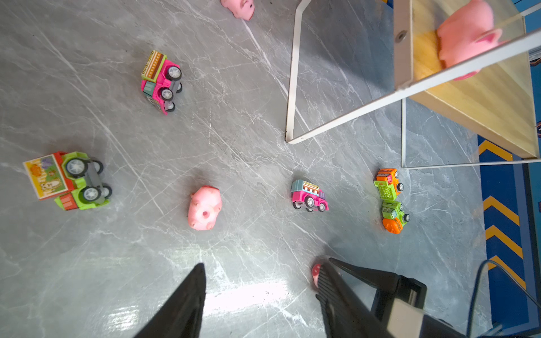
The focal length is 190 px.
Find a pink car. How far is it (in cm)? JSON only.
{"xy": [308, 195], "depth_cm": 25.0}
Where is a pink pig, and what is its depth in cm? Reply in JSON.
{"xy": [205, 206], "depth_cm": 19.3}
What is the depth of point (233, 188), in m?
0.235
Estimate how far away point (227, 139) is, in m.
0.236
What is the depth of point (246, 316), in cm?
23.0
